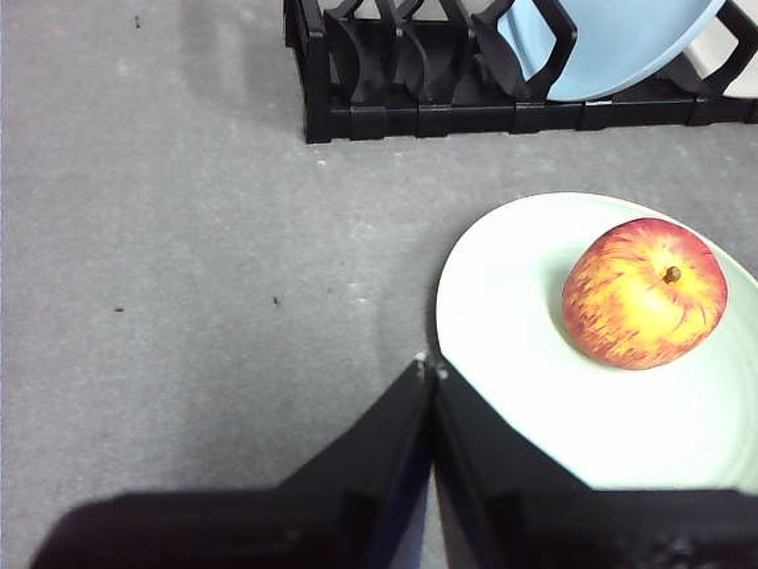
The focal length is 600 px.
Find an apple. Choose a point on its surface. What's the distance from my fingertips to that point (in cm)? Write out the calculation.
Where the fingertips would meet: at (431, 375), depth ≈ 13.3 cm
Apple: at (645, 293), depth ≈ 28.2 cm
Forward = object depth − fingertip depth = 28.2 − 13.3 = 14.9 cm
Right of the fingertips ≈ 10.1 cm
Down from the fingertips ≈ -0.9 cm
Distance = √(forward² + right² + down²) = √(14.9² + 10.1² + (-0.9)²) = 18.0 cm
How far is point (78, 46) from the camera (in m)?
0.41
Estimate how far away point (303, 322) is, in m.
0.31
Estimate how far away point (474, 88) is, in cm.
43.7
